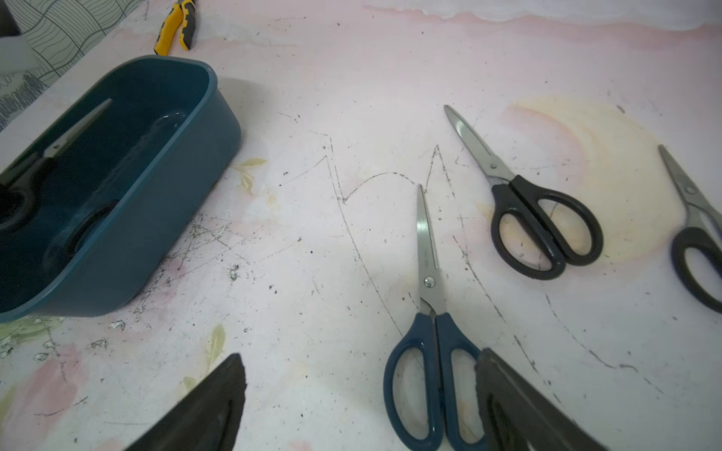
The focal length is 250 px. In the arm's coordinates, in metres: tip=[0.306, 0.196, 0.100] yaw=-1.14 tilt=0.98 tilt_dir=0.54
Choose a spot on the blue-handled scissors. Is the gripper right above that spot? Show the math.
Blue-handled scissors: pixel (434, 335)
Where the gripper would land: (379, 368)
Offset right in the image ≈ 0.038 m
Offset up in the image ≈ 0.018 m
Image right, in the arm's axes = (cos(yaw), sin(yaw)) = (cos(-1.14), sin(-1.14)) = (0.418, -0.909)
Image up, in the arm's axes = (-sin(yaw), cos(yaw)) = (0.909, 0.418)
Move = offset right · image right + offset up · image up = 0.038 · (0.418, -0.909) + 0.018 · (0.909, 0.418) = (0.032, -0.027) m
New position = tip + move = (0.306, 0.196) + (0.032, -0.027) = (0.338, 0.169) m
Distance to move = √(0.032² + (-0.027)²) = 0.042 m
Lined up (within 0.02 m)? 0.042 ≥ 0.02, so no
